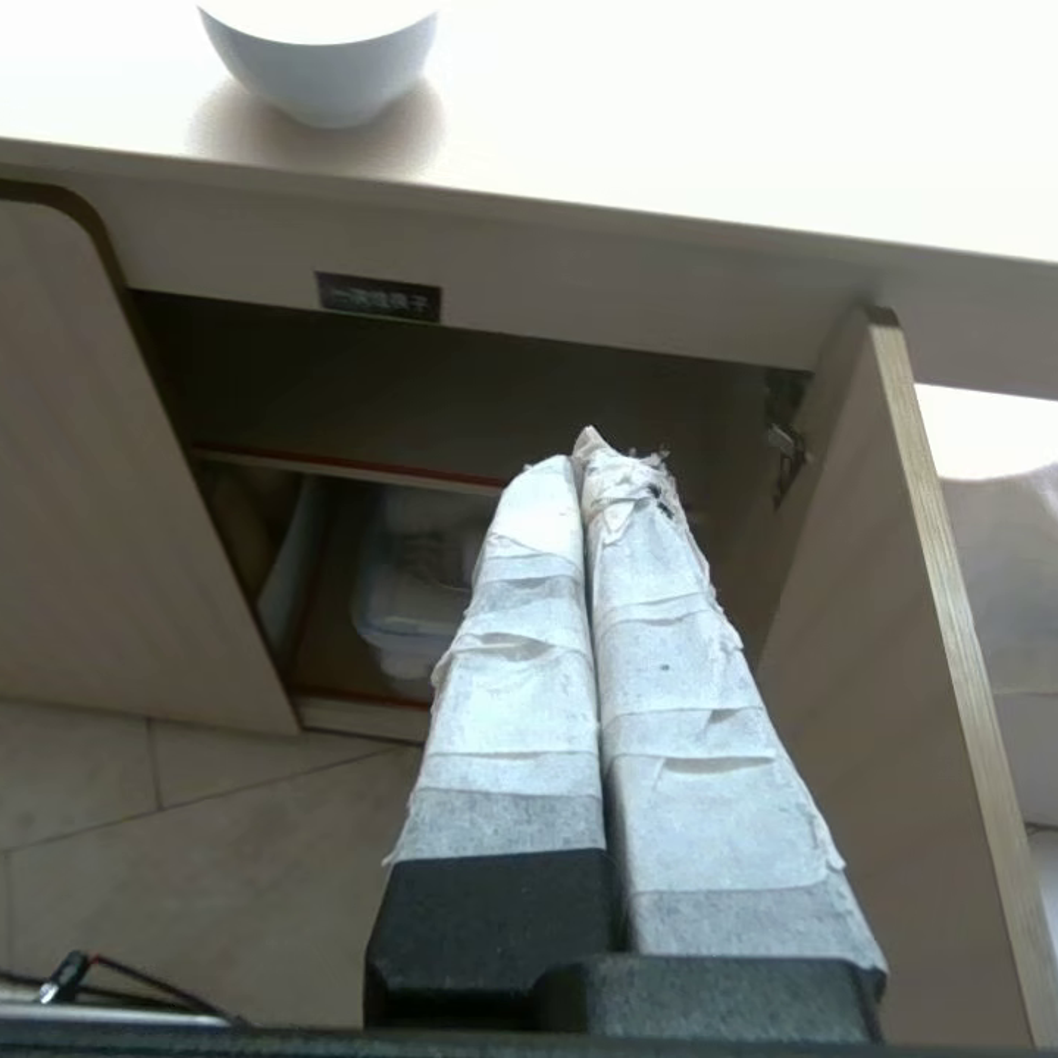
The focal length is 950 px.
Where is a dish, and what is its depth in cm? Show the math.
Position in the image: (324, 52)
Edge pixels: (225, 64), (425, 64)
Size in the image = 425 - 225 = 200 px
Actual size ~ 8.5 cm
Distance = focal length * actual size / size in the image = 950 * 8.5 / 200 = 40.4 cm
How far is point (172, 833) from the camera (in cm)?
118.9
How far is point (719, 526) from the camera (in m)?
0.73
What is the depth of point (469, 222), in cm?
44.9
